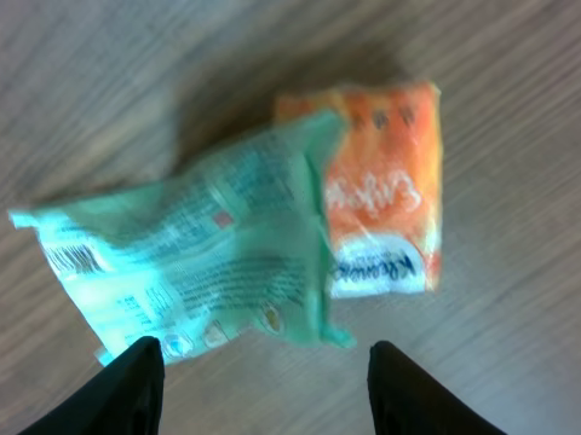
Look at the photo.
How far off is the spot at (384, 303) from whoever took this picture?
0.181 meters
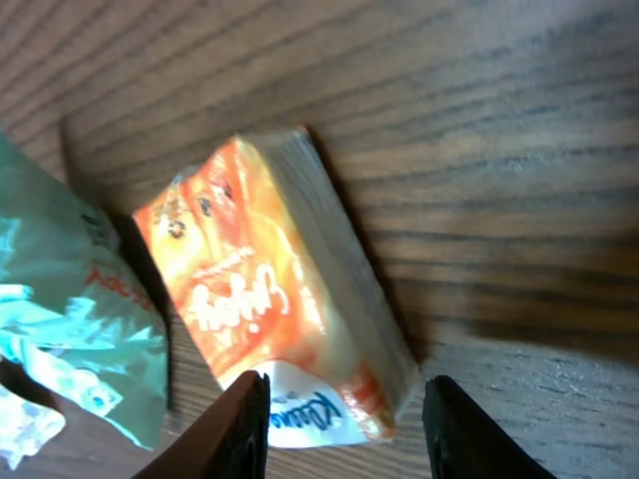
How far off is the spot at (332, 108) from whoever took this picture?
0.107 meters
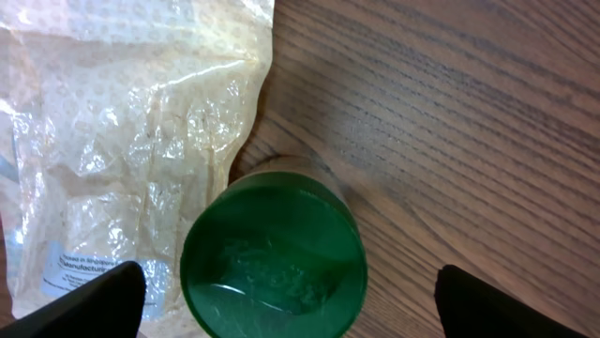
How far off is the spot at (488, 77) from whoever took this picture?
0.172 meters
